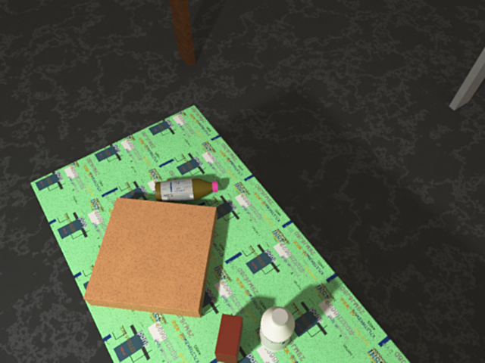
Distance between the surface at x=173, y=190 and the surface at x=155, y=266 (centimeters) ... 20.7
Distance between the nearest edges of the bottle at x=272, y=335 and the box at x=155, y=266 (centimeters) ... 13.5
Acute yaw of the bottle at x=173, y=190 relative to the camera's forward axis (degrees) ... 84
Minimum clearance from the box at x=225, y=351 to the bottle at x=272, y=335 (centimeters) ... 3.8
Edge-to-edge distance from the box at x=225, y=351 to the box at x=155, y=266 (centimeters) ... 5.5
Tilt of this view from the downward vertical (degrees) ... 33
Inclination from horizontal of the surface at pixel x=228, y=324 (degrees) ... 0
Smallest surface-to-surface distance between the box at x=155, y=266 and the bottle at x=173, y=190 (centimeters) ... 1.4
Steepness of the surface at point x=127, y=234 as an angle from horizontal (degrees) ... 0
